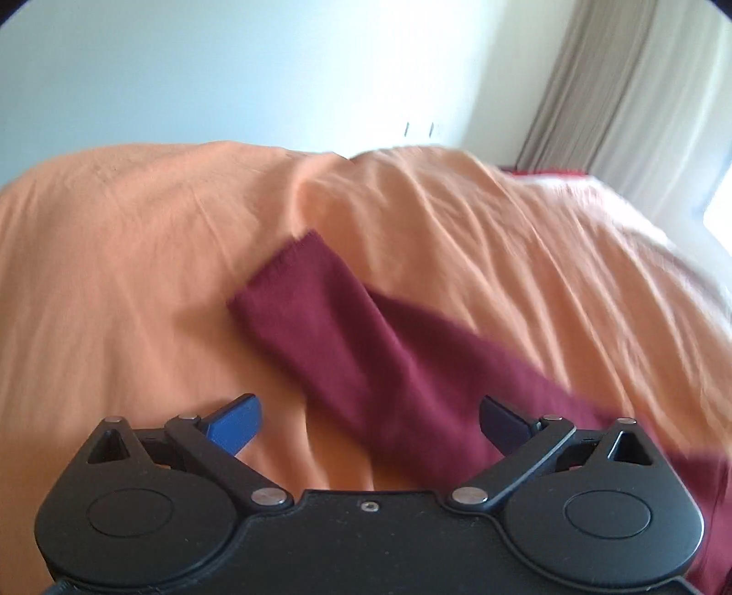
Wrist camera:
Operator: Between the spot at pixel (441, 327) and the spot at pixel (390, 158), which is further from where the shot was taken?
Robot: the spot at pixel (390, 158)
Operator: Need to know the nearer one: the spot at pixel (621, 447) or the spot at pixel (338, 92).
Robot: the spot at pixel (621, 447)
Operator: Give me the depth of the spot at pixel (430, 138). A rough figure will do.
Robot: 66in
